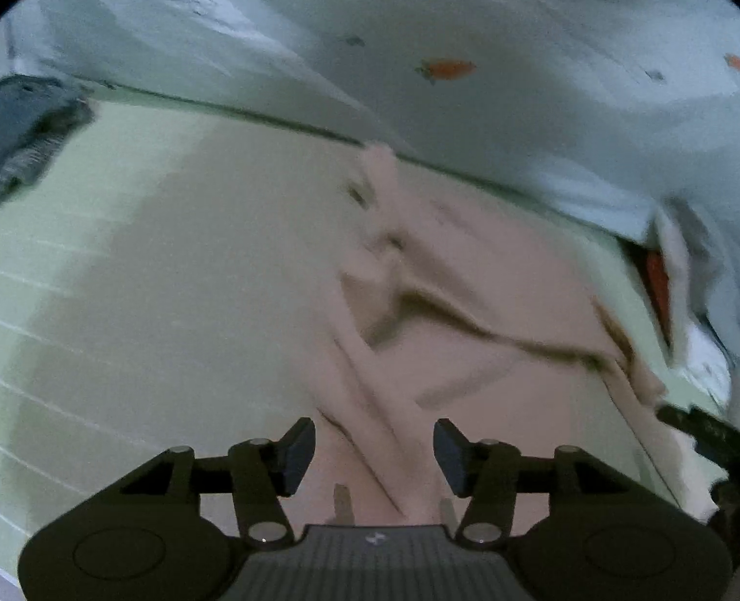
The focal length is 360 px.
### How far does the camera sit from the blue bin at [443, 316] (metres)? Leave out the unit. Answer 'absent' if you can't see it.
absent

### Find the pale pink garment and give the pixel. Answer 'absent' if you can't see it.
[473, 279]

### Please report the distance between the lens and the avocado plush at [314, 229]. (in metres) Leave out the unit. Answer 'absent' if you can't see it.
absent

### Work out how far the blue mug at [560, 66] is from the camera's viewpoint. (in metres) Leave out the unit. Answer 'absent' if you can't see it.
absent

